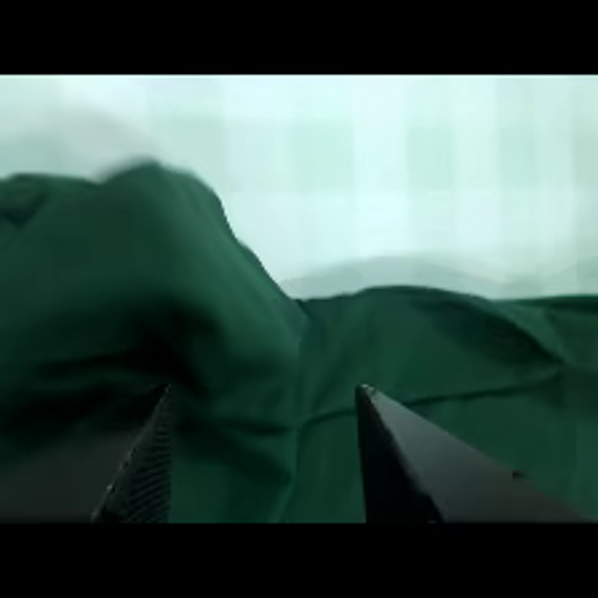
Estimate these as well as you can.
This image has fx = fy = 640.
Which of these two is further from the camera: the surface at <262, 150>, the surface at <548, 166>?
surface at <548, 166>

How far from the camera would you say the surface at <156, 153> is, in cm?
29.9

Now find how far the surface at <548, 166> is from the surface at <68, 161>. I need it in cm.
31.4

